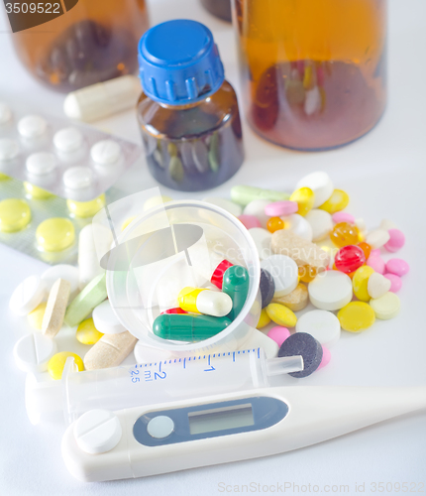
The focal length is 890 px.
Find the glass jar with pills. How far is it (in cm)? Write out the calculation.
Location: (187, 109)
Opposite edges: (171, 22), (201, 188)
Span in pixels = sqrt((201 - 171)^2 + (188 - 22)^2) = 169 px
Real span: about 5.1 cm
Distance from the camera = focal length * real span / span in pixels = 890 * 5.1 / 169 = 26.9 cm
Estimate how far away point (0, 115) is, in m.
0.309
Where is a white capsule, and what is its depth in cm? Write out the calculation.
Location: (103, 98)
Opposite edges: (64, 111), (140, 86)
Span in pixels = sqrt((140 - 64)^2 + (111 - 86)^2) = 80 px
Real span: about 2.7 cm
Distance from the camera = focal length * real span / span in pixels = 890 * 2.7 / 80 = 30.0 cm
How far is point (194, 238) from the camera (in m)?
0.262
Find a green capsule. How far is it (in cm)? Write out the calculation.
Location: (188, 326)
Opposite edges: (153, 327), (230, 322)
Span in pixels = sqrt((230 - 153)^2 + (327 - 322)^2) = 77 px
Real span: about 2.1 cm
Distance from the camera = focal length * real span / span in pixels = 890 * 2.1 / 77 = 24.3 cm
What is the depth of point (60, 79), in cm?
31.8
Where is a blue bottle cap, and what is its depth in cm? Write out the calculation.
Location: (179, 62)
Opposite edges: (152, 28), (206, 96)
Span in pixels = sqrt((206 - 152)^2 + (96 - 28)^2) = 87 px
Real span: about 2.5 cm
Distance from the camera = focal length * real span / span in pixels = 890 * 2.5 / 87 = 25.6 cm
